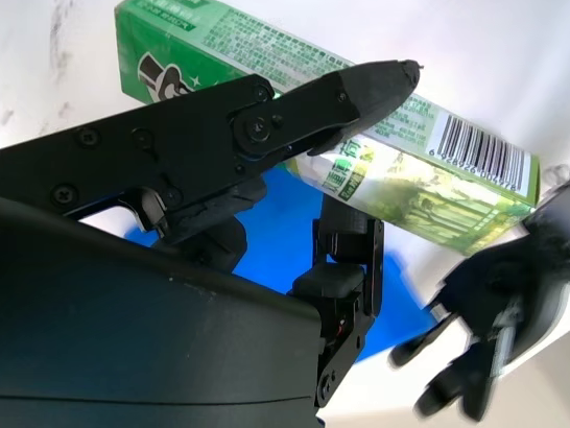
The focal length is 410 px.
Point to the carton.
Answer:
(263, 46)

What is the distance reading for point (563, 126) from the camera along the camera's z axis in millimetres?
325

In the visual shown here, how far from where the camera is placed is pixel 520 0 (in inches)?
9.41

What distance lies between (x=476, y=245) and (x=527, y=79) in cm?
21.8

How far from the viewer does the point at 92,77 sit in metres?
0.222

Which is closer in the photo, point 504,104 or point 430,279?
point 504,104

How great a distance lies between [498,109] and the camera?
0.977 feet

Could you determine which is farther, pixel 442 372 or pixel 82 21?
pixel 442 372

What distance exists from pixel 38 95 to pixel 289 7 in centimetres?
14.5

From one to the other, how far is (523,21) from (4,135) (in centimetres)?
32.0

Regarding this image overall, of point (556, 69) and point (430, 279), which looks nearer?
point (556, 69)

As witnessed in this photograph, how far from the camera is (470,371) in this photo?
31.1 cm

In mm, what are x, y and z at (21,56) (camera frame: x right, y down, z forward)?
(-133, -79, 205)

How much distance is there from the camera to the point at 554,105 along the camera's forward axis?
307 mm

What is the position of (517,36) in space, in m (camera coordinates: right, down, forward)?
(0.150, -0.115, 0.256)

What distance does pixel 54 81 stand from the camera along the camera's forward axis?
0.219 metres

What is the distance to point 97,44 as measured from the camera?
20.9cm

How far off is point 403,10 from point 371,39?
23mm
